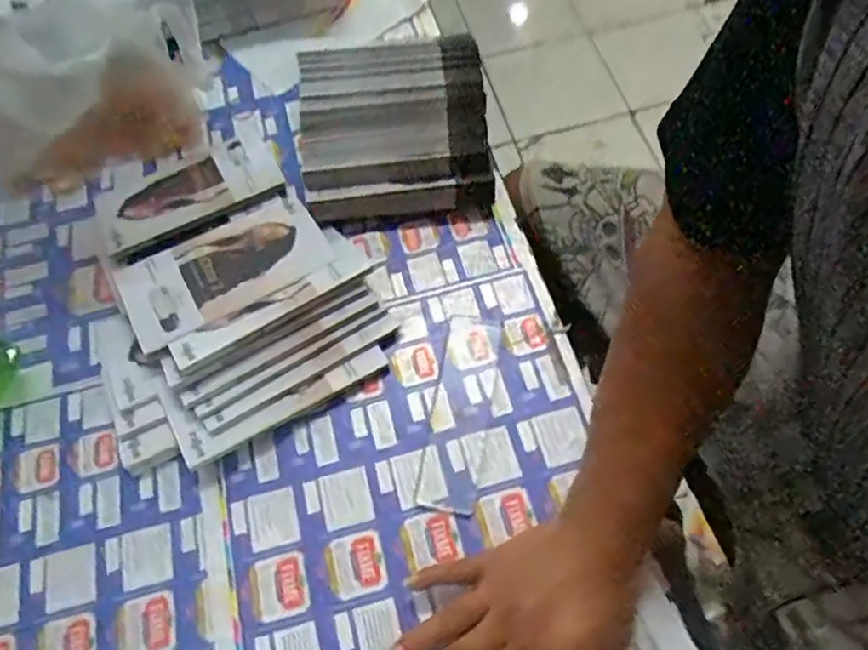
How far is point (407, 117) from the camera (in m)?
0.601
